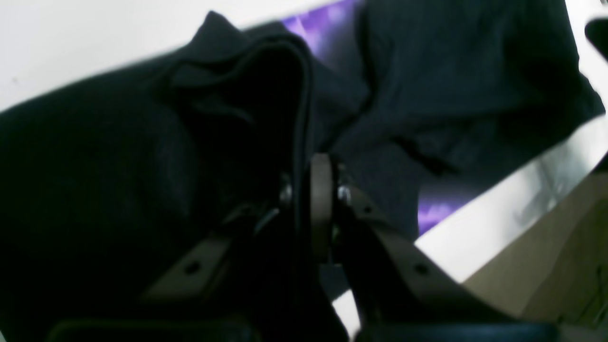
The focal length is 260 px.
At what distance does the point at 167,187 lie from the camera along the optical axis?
116mm

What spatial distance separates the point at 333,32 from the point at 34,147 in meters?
0.161

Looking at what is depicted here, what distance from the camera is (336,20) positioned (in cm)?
16.0

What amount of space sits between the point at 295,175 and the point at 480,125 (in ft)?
0.445

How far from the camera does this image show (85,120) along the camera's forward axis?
11.3 centimetres

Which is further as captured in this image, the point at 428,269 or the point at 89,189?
the point at 89,189

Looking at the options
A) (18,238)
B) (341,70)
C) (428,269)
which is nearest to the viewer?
(428,269)

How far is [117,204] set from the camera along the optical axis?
11.3 cm

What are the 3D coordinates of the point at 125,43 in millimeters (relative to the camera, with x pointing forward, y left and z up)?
(131, 94, 67)

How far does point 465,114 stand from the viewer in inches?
6.21

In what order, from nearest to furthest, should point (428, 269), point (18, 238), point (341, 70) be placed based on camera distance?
point (428, 269) → point (18, 238) → point (341, 70)

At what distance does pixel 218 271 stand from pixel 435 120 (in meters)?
0.144

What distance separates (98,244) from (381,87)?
0.515ft

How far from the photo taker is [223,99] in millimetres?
120

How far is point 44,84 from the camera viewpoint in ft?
0.397

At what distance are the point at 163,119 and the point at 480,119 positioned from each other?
0.598 feet

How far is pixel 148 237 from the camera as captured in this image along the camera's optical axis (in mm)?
114

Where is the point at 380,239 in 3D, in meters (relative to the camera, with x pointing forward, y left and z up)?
(0.071, -0.020, -0.018)

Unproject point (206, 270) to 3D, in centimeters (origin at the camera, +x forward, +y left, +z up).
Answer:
(6.1, 2.4, -2.3)

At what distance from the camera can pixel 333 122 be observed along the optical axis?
0.140m

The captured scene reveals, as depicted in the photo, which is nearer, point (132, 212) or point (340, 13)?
point (132, 212)

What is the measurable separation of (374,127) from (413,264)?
0.303 feet

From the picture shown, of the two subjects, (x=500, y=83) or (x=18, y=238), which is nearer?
(x=18, y=238)
